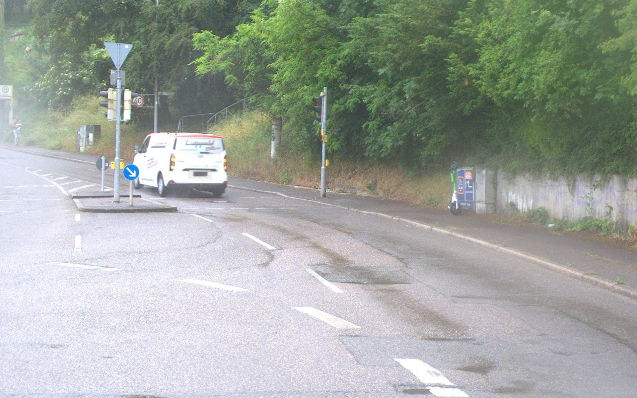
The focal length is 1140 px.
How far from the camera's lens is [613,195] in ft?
70.6

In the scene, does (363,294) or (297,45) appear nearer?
(363,294)

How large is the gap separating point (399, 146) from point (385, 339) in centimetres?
2269

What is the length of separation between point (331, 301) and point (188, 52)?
1588 inches

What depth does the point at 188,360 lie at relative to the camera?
9.17m

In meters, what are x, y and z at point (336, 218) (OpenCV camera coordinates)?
(0.49, 0.55, 27.41)

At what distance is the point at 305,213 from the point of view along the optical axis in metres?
28.9

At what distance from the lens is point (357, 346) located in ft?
32.7

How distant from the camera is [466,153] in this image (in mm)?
31443

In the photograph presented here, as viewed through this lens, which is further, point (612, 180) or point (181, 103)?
point (181, 103)

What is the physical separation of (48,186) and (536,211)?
17.9 metres

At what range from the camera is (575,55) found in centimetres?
2015

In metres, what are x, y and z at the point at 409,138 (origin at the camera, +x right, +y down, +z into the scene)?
(2.68, -1.61, 32.77)

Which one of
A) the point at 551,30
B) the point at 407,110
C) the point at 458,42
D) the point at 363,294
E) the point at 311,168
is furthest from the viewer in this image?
the point at 311,168

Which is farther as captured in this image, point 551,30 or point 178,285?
point 551,30

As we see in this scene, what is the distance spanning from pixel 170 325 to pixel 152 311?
1.03 meters

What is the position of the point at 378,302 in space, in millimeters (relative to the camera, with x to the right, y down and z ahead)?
(712, 1219, 13009)

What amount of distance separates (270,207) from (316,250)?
38.0 ft

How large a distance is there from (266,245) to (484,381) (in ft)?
38.0

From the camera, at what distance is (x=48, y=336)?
34.3ft

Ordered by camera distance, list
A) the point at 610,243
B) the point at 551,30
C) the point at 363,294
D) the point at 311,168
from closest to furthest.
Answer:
the point at 363,294
the point at 610,243
the point at 551,30
the point at 311,168

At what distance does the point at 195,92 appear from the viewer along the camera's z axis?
5506 centimetres

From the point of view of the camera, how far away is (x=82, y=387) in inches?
315
